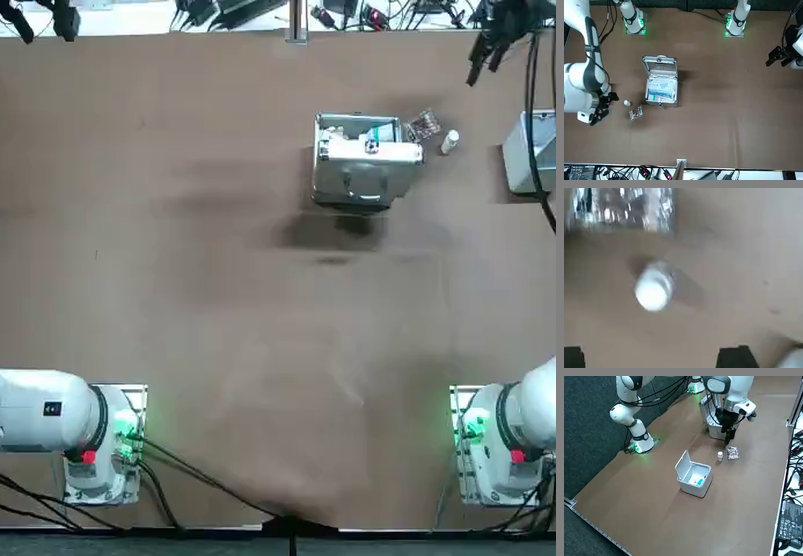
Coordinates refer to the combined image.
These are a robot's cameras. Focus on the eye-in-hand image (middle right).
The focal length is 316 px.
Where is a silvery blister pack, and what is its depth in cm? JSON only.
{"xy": [624, 196], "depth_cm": 34.1}
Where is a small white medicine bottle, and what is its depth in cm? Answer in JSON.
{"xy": [653, 286], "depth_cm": 30.4}
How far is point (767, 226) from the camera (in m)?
0.328
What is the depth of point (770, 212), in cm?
32.3
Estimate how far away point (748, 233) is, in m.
0.333
